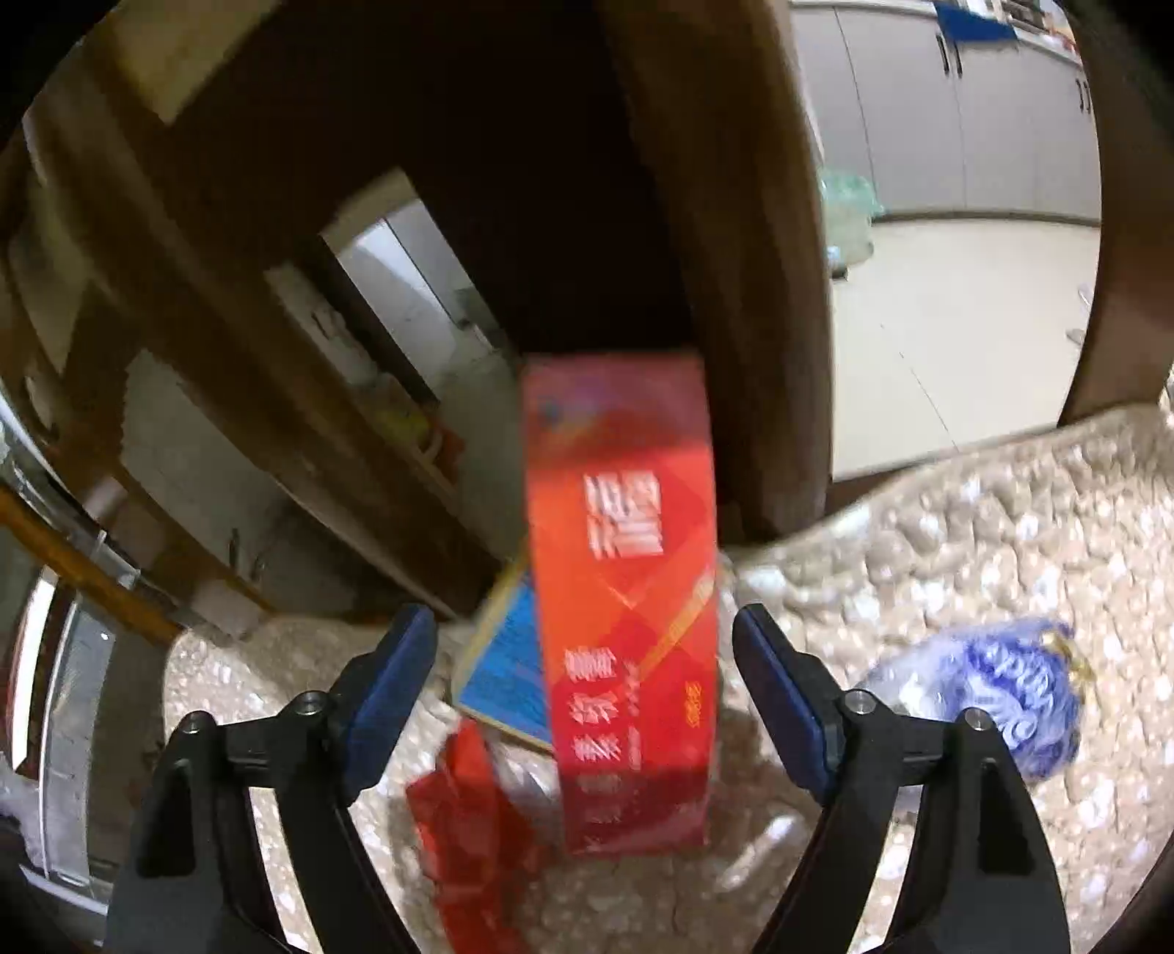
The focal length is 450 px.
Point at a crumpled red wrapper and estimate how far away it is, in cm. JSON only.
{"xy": [470, 823], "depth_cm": 11.7}
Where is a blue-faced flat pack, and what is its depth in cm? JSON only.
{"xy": [507, 661], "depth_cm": 12.5}
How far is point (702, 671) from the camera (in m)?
0.093
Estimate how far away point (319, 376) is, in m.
0.096
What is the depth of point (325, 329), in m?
0.893
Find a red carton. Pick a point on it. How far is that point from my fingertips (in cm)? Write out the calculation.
Where the fingertips would meet: at (583, 604), depth ≈ 13.1 cm
Red carton: at (624, 602), depth ≈ 9.3 cm
Forward = object depth - fingertip depth = 9.3 - 13.1 = -3.8 cm
Right of the fingertips ≈ 0.9 cm
Down from the fingertips ≈ -1.0 cm
Total distance = √(forward² + right² + down²) = √((-3.8)² + 0.9² + (-1.0)²) = 4.0 cm
